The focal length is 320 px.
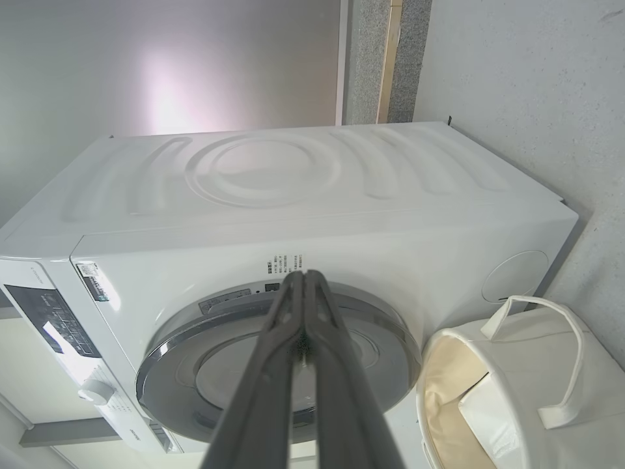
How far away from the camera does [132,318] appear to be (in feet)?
1.47

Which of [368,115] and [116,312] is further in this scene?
[368,115]

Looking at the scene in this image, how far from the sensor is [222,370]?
534mm

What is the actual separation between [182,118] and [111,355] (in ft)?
3.12

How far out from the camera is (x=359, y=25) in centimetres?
102.0

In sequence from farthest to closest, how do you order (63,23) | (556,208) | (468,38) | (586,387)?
1. (63,23)
2. (468,38)
3. (556,208)
4. (586,387)

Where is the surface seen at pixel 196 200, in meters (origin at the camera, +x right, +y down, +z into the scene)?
(-0.176, -0.051, 0.480)

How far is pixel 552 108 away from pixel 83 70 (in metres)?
1.34

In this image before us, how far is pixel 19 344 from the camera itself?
4.356 ft

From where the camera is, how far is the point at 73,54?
3.353ft

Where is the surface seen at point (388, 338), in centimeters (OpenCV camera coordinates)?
(11.2, 15.5, 48.0)

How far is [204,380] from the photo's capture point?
1.775 feet

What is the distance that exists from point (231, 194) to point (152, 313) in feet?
0.68

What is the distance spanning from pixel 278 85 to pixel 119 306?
101.3 centimetres

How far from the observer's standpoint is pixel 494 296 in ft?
1.76

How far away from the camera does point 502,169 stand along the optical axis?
1.890 feet

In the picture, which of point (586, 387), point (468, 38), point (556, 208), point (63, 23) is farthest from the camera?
point (63, 23)

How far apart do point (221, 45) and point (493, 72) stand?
2.900ft

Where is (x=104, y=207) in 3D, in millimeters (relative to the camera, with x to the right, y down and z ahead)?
(-317, -41, 475)

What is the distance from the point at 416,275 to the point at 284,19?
1041 mm

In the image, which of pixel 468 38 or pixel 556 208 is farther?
pixel 468 38

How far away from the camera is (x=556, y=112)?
0.52 m

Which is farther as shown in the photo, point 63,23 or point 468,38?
point 63,23
